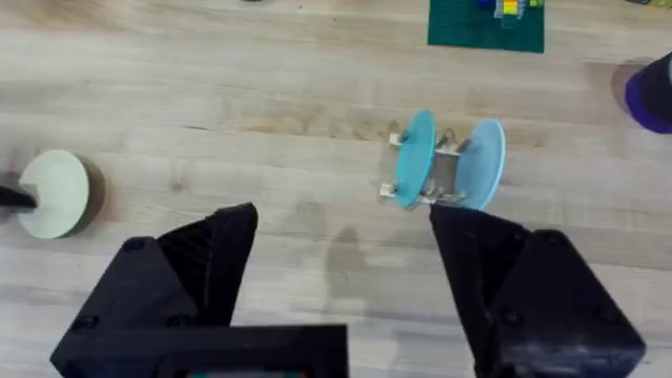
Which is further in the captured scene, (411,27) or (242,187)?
(411,27)

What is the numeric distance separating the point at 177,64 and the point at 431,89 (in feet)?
1.17

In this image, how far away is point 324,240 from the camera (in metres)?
0.49

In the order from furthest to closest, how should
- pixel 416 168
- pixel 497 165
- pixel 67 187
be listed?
pixel 67 187 > pixel 416 168 > pixel 497 165

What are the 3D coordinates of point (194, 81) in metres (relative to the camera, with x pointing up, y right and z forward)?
(0.144, -0.205, 0.539)

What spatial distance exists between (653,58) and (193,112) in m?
0.64

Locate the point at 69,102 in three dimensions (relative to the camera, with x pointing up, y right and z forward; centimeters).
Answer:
(11.4, -38.0, 53.8)

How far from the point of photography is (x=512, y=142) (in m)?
0.51

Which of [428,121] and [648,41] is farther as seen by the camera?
[648,41]

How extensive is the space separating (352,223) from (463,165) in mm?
158

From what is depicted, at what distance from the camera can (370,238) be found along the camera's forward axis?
1.614 ft

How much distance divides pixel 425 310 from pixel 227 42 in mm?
453

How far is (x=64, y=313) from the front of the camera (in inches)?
19.08

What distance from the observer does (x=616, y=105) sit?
51.5cm

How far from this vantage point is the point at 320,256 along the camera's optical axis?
489 millimetres

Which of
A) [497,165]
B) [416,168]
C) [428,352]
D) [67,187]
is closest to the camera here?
[497,165]

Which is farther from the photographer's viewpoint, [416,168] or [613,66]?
[613,66]

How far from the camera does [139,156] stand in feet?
1.71

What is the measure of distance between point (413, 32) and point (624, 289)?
0.43 metres

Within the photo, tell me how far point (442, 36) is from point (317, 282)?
37.8 centimetres

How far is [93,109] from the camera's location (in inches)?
21.07

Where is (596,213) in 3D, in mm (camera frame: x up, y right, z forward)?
(-38, 327, 489)

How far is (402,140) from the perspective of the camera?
490 millimetres
